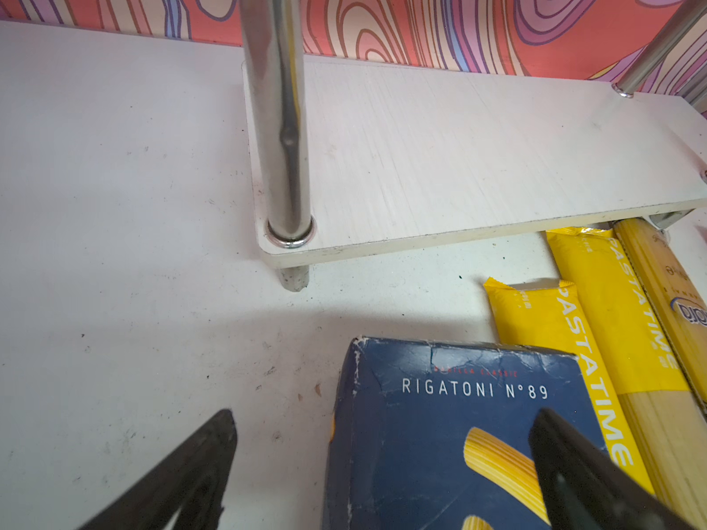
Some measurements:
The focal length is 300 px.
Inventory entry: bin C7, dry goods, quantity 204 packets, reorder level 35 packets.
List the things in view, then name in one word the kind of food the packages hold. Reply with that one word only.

Pasta

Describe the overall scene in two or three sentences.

Several packages of pasta, including a dark blue box and some yellow packets, sit on a white surface scattered with small dark specks. Above them is a small white shelf held up by shiny metal posts, and a colourful swirly pattern covers the background. Two dark gripper fingers reach in from the bottom edge.

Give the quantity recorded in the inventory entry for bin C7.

The recorded quantity is 204 packets.

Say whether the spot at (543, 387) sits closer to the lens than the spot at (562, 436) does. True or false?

False

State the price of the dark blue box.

Can't tell from the photo.

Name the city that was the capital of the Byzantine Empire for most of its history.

Constantinople was the capital of the Byzantine Empire for most of its history.

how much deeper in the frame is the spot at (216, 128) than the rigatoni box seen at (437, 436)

Around 17.7 cm

